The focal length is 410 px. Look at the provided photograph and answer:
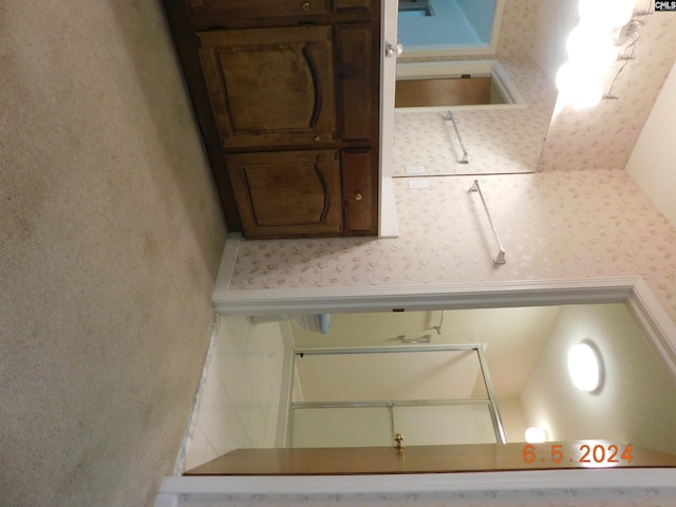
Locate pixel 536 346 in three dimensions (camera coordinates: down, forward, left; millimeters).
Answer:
(685, 3000, -1452)

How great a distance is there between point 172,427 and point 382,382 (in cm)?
221

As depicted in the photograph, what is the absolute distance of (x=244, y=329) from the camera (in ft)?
6.49

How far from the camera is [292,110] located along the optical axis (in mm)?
1423

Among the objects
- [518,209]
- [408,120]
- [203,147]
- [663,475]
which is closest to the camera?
[663,475]

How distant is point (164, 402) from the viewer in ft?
3.87

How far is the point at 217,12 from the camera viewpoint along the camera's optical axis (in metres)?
1.23

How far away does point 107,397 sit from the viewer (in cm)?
93

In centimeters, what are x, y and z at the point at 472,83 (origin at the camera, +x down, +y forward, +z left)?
(-139, 336, -111)

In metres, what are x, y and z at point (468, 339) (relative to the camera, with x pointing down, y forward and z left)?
(0.64, 3.02, -0.96)

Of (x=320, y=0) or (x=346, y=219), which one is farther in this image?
(x=346, y=219)

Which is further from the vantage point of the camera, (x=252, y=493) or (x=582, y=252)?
(x=582, y=252)

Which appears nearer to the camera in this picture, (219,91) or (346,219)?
(219,91)

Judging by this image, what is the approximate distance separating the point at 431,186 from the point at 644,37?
3.38 ft

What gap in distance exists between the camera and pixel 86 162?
35.1 inches

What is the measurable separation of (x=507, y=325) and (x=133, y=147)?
2.58 metres

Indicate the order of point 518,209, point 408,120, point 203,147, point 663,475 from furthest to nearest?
point 408,120 → point 518,209 → point 203,147 → point 663,475

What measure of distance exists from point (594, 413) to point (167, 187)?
7.94 ft

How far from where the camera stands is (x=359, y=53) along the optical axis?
130 centimetres

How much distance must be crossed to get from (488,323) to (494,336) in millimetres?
203

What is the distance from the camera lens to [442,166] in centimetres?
229

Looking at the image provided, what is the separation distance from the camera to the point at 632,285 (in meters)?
1.56

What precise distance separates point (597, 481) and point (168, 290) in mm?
1334
